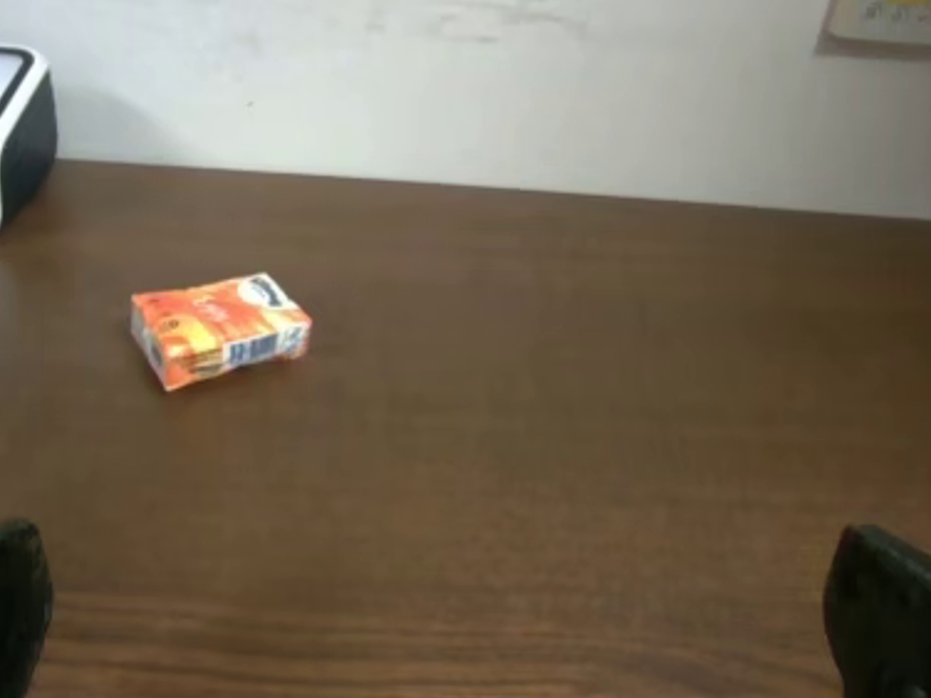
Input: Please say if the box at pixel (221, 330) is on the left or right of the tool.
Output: left
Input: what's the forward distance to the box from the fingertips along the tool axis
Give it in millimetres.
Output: 267 mm
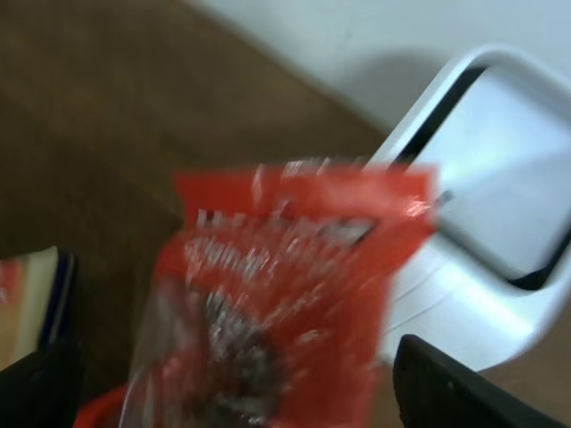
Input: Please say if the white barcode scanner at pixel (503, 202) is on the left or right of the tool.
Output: right
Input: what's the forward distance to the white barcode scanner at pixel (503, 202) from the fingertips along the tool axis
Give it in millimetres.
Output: 71 mm
